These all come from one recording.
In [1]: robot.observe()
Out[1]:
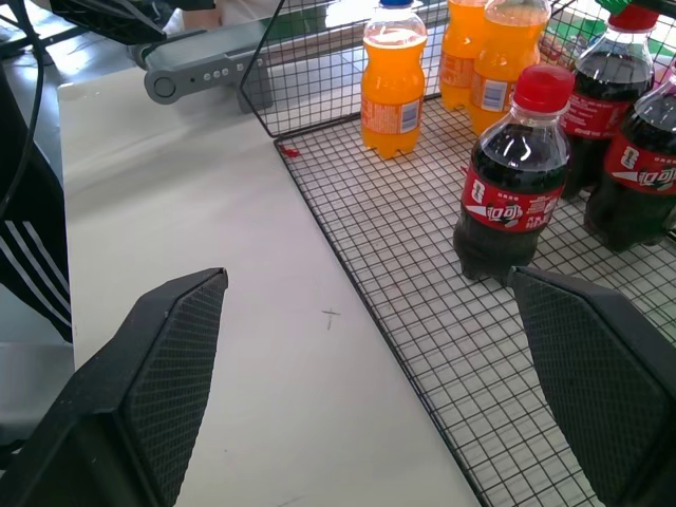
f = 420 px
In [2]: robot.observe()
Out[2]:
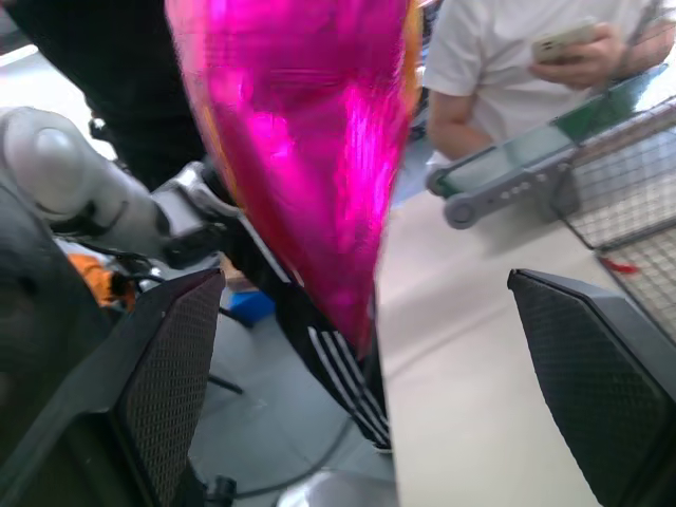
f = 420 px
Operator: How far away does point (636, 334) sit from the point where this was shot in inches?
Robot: About 2.6 in from the camera.
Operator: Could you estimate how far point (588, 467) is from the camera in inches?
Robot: Somewhere near 2.9 in.
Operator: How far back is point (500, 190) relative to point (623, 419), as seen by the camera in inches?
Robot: That's about 14.8 in.
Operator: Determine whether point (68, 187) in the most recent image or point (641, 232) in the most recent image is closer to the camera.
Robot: Going with point (68, 187) in the most recent image.
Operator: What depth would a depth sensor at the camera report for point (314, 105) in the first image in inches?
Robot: It's about 20.7 in away.
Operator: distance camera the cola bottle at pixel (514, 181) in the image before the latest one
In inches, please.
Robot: It's 10.0 in away.
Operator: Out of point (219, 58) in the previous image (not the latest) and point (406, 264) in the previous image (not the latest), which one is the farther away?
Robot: Farther: point (219, 58) in the previous image (not the latest)
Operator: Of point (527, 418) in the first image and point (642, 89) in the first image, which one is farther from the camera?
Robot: Point (642, 89) in the first image sits farther back.
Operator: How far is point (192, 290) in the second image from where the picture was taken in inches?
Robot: Somewhere near 3.2 in.
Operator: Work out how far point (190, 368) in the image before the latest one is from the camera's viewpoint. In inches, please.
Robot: Roughly 3.0 in.
